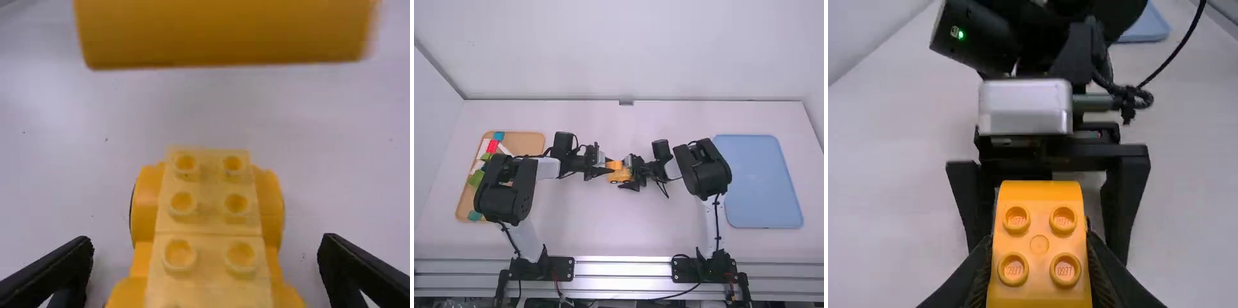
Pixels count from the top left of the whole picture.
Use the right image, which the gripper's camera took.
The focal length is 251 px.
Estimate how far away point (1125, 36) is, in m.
0.43
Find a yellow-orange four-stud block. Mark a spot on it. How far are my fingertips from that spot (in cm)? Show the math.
Where the fingertips would meet: at (1040, 247), depth ≈ 9.5 cm
Yellow-orange four-stud block: at (1039, 282), depth ≈ 7.7 cm
Ahead = object depth − fingertip depth = 7.7 − 9.5 = -1.8 cm
Right of the fingertips ≈ 0.0 cm
Down from the fingertips ≈ 0.5 cm
Total distance = √(ahead² + right² + down²) = √((-1.8)² + 0.0² + 0.5²) = 1.9 cm
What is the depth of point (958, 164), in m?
0.16
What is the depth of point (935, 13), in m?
0.64
